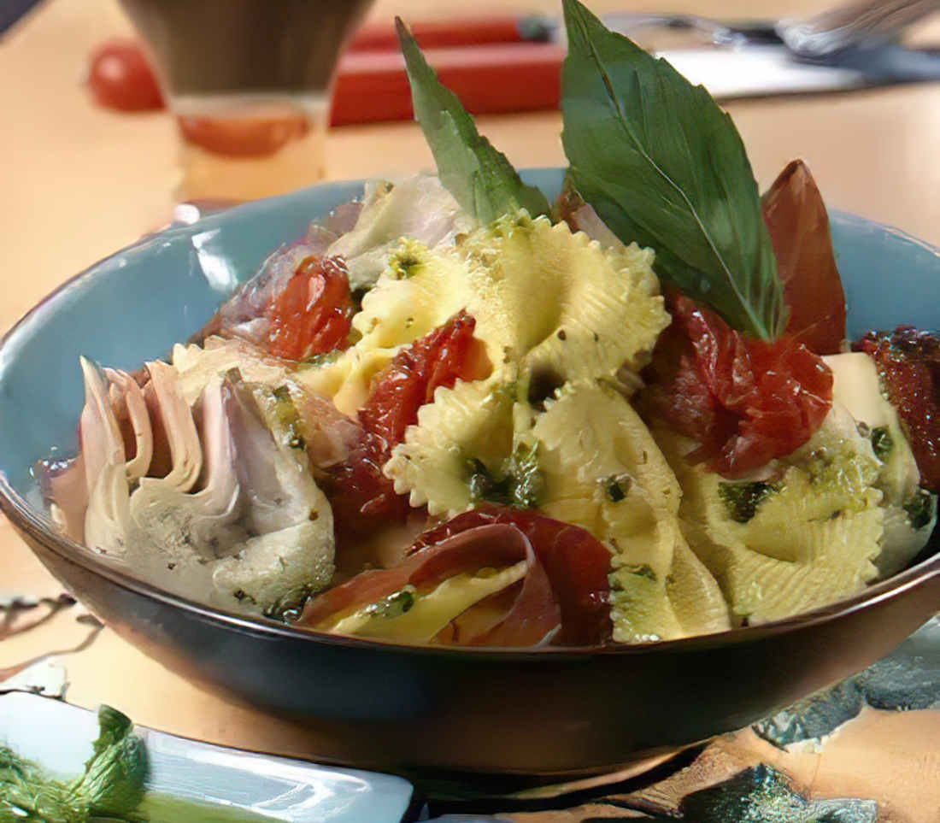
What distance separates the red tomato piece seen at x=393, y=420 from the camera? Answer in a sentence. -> From the lens, the red tomato piece seen at x=393, y=420 is about 38.1 cm away.
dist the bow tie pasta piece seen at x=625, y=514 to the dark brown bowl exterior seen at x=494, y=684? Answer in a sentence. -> The dark brown bowl exterior seen at x=494, y=684 lies at a distance from the bow tie pasta piece seen at x=625, y=514 of about 5.1 cm.
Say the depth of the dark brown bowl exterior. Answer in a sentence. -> The dark brown bowl exterior has a depth from the camera of 32.1 cm.
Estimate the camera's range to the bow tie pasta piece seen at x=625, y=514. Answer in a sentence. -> The distance from the camera to the bow tie pasta piece seen at x=625, y=514 is 35.7 cm.
